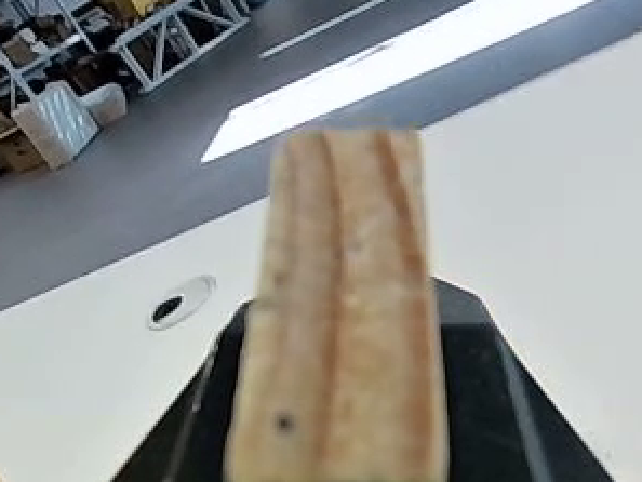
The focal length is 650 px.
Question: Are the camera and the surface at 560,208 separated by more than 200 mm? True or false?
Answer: True

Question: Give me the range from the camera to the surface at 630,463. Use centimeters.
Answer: ~22 cm

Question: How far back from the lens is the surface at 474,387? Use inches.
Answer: ~3 in

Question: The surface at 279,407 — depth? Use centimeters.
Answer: ~6 cm

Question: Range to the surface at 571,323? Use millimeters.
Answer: ~286 mm

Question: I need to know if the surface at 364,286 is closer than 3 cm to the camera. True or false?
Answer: False

